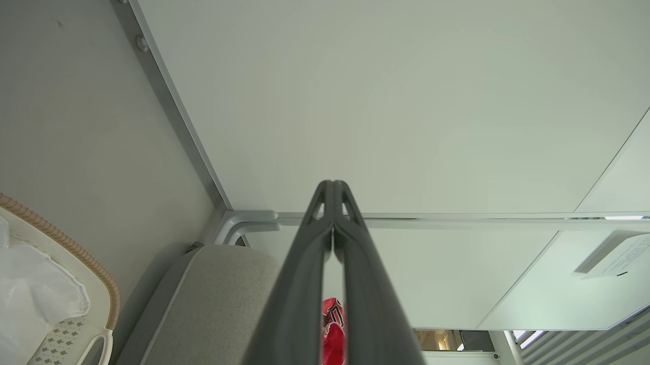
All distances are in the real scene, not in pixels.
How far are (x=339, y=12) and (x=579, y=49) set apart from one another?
1.642ft

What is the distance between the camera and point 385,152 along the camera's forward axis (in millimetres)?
668

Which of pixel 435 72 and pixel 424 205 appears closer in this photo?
pixel 435 72

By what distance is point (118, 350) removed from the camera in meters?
0.496

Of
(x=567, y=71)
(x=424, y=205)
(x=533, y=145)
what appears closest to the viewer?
(x=567, y=71)

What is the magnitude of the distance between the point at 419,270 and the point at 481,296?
1.114ft

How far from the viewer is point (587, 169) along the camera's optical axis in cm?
61.5

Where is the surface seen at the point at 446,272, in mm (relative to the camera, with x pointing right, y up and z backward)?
(449, -303, -906)

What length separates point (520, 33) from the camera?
468 mm

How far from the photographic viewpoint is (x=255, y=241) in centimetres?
89.3

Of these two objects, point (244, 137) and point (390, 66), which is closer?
point (390, 66)

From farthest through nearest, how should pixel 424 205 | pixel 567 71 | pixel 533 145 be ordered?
pixel 424 205 → pixel 533 145 → pixel 567 71

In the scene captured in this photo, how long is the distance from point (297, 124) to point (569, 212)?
84.6 centimetres

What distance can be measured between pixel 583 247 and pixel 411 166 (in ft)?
2.124

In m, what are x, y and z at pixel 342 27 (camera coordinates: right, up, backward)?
(0.033, 0.337, -0.495)

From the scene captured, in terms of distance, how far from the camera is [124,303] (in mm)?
521

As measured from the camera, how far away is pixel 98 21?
481mm

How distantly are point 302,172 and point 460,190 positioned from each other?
1.541 ft

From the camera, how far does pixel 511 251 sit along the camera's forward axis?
80.3 centimetres

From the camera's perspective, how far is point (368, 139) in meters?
0.648

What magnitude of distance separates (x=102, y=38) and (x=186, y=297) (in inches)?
22.90

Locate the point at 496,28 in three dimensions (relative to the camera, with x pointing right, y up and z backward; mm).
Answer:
(339, 325, -468)
